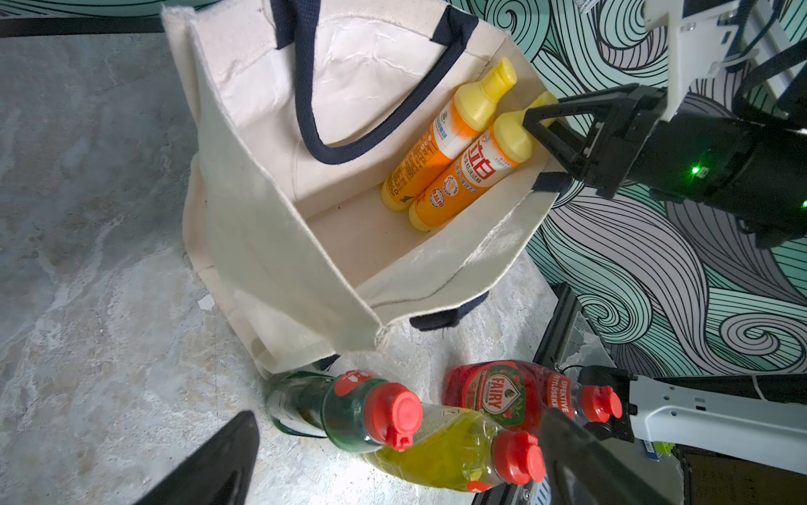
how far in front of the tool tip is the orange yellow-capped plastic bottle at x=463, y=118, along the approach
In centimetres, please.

About 29.3 centimetres.

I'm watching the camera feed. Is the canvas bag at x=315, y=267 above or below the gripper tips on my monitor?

In the frame, the canvas bag at x=315, y=267 is above the gripper tips.

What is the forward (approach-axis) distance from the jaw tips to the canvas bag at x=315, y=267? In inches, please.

1.8 inches along the approach axis.

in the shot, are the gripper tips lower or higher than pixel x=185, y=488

In the shot, the gripper tips appear higher than pixel x=185, y=488.

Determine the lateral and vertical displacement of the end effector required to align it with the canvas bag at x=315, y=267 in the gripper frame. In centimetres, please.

It's 3.6 centimetres to the left and 2.9 centimetres up in the gripper's frame.

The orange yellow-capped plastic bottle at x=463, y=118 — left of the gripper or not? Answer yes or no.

No

